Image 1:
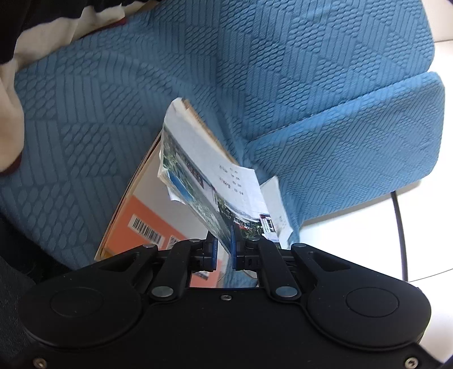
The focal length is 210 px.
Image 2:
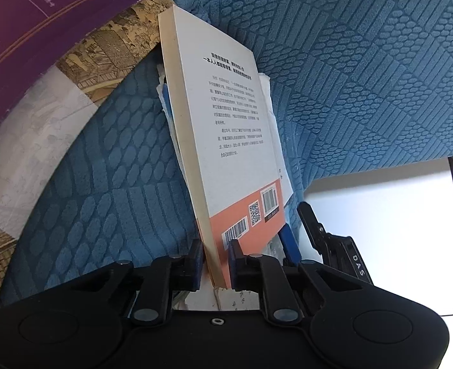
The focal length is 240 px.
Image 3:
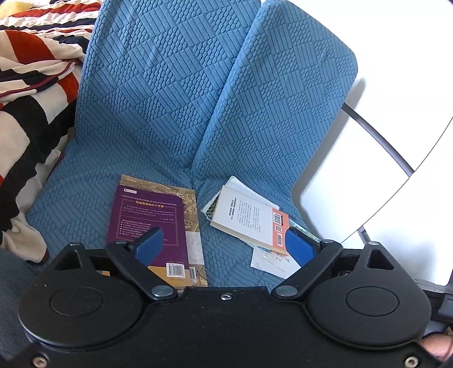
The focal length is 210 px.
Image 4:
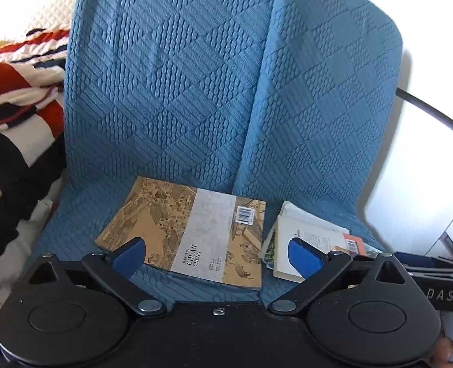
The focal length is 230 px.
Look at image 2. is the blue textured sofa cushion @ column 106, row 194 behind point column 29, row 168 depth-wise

Yes

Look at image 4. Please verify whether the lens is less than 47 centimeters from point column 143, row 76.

Yes

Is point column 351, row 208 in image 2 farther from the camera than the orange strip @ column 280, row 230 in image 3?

No

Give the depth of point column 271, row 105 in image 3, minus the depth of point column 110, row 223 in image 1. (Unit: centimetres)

33.2 centimeters

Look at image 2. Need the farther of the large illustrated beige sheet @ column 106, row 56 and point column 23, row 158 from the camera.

The large illustrated beige sheet @ column 106, row 56

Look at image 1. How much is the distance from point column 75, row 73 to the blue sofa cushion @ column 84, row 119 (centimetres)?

Roughly 6.3 centimeters

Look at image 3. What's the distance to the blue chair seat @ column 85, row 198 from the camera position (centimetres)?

Roughly 38.7 centimeters

